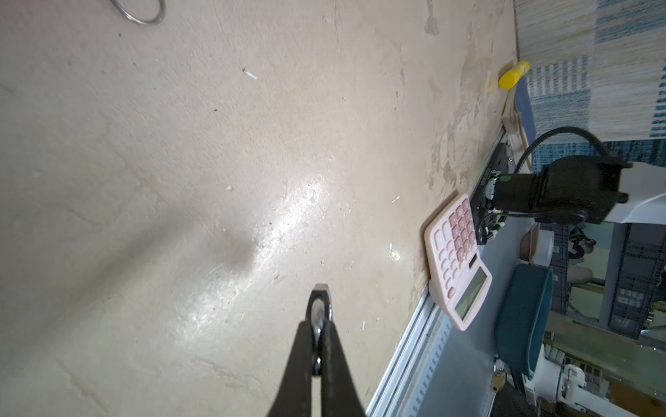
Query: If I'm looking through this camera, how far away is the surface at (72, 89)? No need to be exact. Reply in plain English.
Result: The surface at (72, 89) sits about 10 centimetres away.
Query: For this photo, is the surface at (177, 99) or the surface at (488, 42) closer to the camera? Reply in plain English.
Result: Going with the surface at (177, 99).
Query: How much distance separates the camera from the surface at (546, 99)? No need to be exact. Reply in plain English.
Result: About 54 centimetres.
